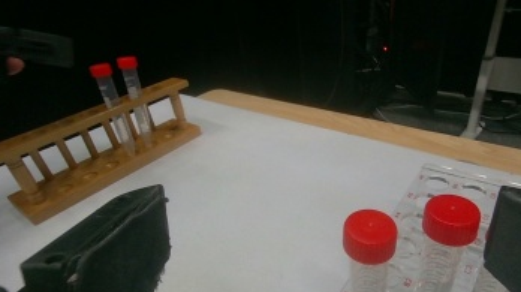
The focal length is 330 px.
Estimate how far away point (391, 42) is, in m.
1.999
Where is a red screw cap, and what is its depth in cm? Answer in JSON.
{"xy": [101, 69], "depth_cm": 37.2}
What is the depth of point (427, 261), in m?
0.142
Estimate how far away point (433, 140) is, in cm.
46.3
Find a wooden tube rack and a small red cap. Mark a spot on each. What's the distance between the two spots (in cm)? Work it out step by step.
Wooden tube rack: at (45, 196), depth: about 37.0 cm
Small red cap: at (372, 231), depth: about 12.4 cm
Offset in the image plane: about 31.3 cm
Depth offset = 37.0 - 12.4 = 24.6 cm
Distance = sqrt(offset in the image plane^2 + depth offset^2) = sqrt(31.3^2 + 24.6^2) = 39.8 cm
